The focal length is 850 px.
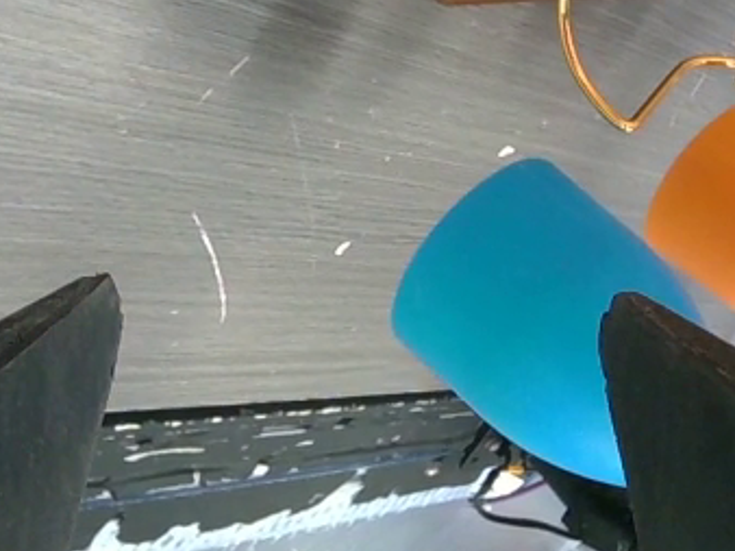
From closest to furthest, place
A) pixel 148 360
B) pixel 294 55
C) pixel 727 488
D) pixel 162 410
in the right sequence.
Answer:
pixel 727 488 < pixel 294 55 < pixel 148 360 < pixel 162 410

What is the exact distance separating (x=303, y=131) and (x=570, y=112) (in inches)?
6.89

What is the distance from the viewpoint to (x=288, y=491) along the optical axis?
58.9 cm

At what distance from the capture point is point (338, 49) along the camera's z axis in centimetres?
35.7

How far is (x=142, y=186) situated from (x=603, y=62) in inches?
10.25

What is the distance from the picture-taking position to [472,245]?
263mm

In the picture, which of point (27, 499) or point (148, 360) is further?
point (148, 360)

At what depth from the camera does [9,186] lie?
0.32 metres

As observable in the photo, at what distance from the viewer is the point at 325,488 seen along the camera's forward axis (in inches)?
24.24

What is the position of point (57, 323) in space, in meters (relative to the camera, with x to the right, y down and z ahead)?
(-0.043, 0.007, 0.120)

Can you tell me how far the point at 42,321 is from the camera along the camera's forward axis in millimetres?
118

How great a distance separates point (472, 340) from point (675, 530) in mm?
148

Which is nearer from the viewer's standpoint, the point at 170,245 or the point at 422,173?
the point at 170,245

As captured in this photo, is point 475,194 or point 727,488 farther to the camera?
point 475,194

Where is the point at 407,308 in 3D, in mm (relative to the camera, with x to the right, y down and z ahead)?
(13, 10, 282)

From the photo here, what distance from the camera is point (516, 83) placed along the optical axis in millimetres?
434

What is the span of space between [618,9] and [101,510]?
393mm

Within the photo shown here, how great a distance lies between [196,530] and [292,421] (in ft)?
0.32

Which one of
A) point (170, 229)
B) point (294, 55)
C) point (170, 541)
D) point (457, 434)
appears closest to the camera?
point (294, 55)

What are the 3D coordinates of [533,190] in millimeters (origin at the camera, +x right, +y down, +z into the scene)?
(53, -27, 273)

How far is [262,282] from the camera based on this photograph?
43.5cm

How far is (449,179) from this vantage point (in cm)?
45.9

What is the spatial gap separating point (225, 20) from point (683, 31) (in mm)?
292
